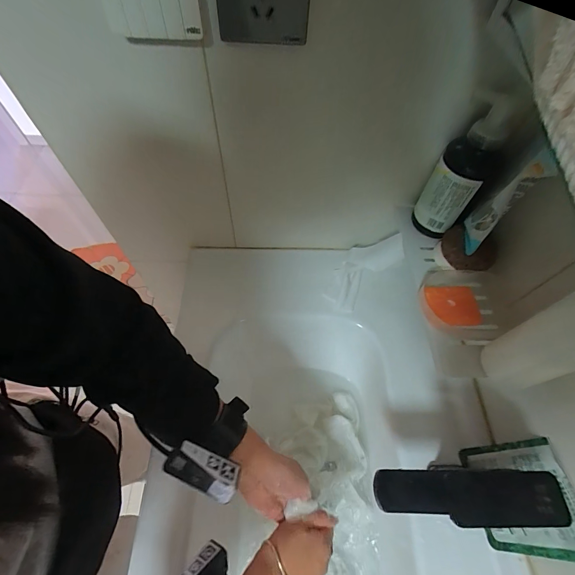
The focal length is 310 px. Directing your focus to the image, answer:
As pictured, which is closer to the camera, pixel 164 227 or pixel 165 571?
pixel 165 571

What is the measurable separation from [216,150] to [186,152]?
5.0 centimetres

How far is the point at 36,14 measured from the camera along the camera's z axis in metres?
0.30

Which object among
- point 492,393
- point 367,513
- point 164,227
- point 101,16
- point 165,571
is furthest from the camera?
point 164,227

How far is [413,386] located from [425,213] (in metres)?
0.28

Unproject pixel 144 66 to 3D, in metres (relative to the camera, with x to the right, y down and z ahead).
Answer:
(-0.146, -0.227, 0.318)

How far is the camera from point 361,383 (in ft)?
1.85

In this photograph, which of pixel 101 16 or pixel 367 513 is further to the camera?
pixel 367 513

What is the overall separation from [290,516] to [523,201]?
0.49 m

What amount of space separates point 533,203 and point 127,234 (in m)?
0.64

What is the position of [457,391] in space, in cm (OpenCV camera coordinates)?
(26.7, 16.2, 48.7)

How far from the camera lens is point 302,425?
0.54 meters

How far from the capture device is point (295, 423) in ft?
1.78

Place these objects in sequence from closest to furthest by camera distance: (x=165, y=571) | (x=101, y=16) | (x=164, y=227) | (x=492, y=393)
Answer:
(x=101, y=16), (x=165, y=571), (x=492, y=393), (x=164, y=227)

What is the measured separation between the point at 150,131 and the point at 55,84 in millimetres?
113

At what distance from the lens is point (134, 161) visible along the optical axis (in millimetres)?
471

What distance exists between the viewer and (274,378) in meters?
0.55

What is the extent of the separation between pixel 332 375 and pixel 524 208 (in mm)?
384

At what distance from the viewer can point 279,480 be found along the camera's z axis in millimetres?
359

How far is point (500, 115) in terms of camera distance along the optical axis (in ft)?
1.16

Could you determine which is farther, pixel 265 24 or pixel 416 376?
pixel 416 376

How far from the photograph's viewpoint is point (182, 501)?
409 millimetres

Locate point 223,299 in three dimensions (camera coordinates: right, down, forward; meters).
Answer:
(-0.113, 0.021, 0.548)
